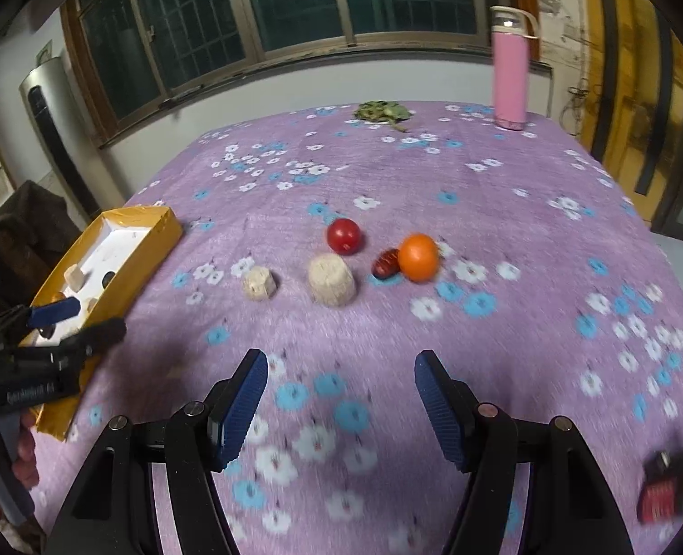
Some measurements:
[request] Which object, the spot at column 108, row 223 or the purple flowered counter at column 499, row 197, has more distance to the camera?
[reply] The spot at column 108, row 223
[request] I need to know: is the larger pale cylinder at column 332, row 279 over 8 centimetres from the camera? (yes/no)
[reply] Yes
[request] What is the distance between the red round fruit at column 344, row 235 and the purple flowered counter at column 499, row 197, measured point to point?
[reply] 18.4 centimetres
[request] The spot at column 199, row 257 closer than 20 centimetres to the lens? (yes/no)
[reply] No
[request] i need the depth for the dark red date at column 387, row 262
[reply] 20.5 centimetres
